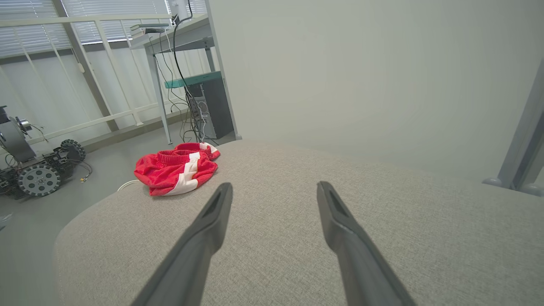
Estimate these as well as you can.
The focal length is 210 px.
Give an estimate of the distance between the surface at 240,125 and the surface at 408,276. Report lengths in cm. 88.4 cm.
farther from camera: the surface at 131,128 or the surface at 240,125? The surface at 131,128.
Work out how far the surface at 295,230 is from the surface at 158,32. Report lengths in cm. 129.4 cm.
